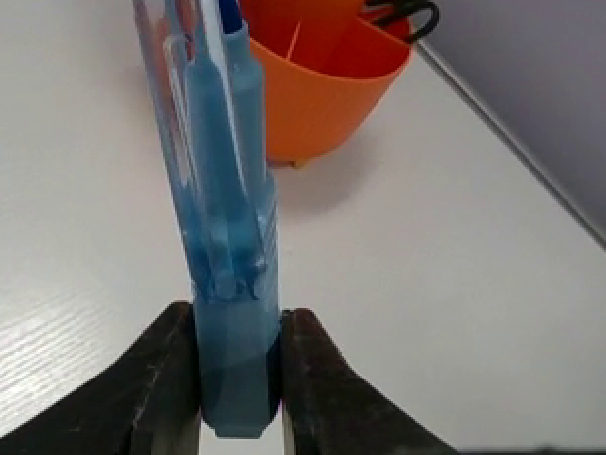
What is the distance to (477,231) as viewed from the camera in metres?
0.571

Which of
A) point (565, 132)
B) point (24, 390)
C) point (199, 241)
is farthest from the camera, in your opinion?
point (565, 132)

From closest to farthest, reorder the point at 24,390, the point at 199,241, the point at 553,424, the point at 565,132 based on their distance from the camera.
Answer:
the point at 199,241 → the point at 24,390 → the point at 553,424 → the point at 565,132

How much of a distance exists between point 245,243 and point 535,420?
42.7 cm

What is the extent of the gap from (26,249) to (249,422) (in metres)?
0.301

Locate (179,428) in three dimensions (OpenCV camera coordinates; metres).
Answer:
(-0.014, 0.022, 0.085)

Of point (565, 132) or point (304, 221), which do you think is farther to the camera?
point (565, 132)

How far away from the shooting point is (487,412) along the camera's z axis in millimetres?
476

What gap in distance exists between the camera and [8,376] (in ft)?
1.163

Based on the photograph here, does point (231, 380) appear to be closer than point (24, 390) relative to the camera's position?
Yes

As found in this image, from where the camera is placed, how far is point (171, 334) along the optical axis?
12.2 cm

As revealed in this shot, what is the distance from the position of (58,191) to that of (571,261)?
1.269 feet

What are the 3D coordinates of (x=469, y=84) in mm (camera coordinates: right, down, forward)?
(153, -132, 724)

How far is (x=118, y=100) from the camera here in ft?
1.587

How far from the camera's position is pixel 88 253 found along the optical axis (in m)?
0.411

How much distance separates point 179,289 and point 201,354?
0.318 m

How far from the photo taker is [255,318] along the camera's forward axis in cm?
12.0

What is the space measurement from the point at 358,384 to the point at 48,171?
365mm

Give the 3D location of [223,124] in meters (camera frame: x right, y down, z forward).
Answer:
(-0.010, -0.013, 0.101)

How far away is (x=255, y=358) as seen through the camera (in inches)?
4.85

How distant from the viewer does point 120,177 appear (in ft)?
1.477

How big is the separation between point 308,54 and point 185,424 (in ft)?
1.321
